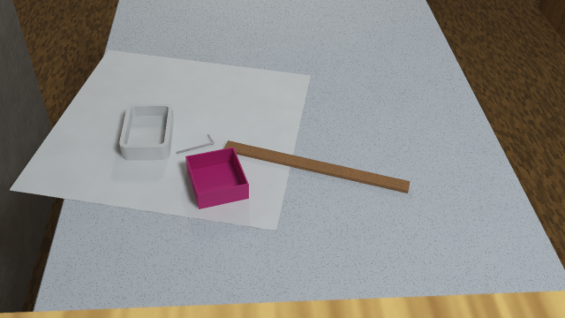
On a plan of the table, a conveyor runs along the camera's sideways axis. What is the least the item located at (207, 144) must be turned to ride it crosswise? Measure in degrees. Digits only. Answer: 63
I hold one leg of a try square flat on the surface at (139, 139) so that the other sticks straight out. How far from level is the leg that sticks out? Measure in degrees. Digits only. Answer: 90
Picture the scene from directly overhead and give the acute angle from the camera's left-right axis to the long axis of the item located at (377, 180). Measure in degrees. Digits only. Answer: 16
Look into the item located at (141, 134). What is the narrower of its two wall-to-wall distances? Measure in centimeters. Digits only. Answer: 5.9
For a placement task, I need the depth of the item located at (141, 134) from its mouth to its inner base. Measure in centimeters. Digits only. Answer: 2.0
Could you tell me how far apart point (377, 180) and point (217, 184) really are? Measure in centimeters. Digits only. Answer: 23.3
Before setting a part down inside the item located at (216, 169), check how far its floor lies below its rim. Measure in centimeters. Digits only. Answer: 2.7
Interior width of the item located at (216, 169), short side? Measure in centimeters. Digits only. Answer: 6.8
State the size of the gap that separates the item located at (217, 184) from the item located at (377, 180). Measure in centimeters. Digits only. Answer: 1.5
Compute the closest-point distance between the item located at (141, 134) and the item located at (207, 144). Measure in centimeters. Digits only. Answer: 0.9
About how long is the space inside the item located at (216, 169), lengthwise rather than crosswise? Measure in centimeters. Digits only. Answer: 7.6
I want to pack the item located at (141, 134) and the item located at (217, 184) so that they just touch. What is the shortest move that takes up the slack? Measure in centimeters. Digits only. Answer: 4.1
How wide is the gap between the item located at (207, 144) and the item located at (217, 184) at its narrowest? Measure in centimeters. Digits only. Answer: 4.0
